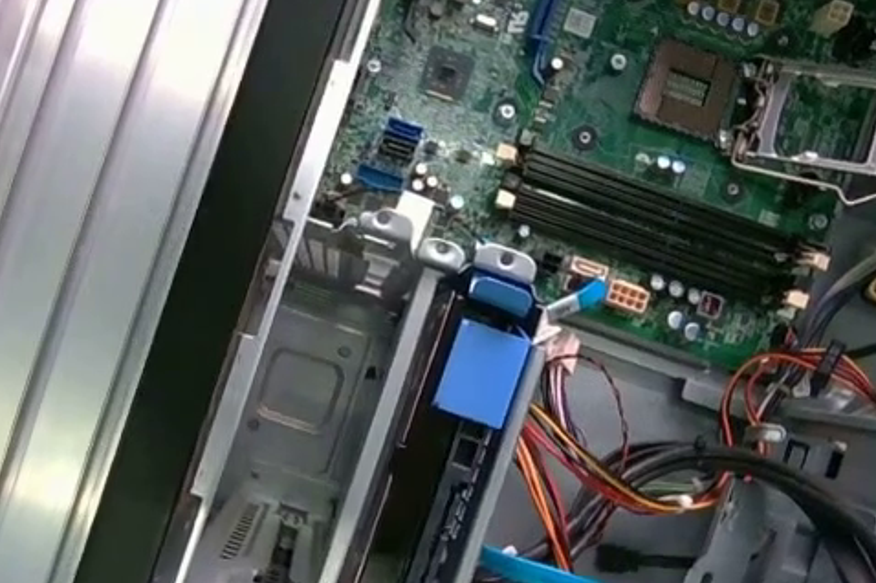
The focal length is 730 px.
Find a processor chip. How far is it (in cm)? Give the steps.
Location: (689, 88)
Edges: (647, 76), (729, 104)
Size in the image = sqrt((729 - 647)^2 + (104 - 76)^2) = 87 px
True size ≈ 4.1 cm
Depth = focal length * true size / size in the image = 730 * 4.1 / 87 = 34.4 cm
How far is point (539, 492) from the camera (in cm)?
28.5
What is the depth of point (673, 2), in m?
0.340
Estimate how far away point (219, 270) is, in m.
0.184
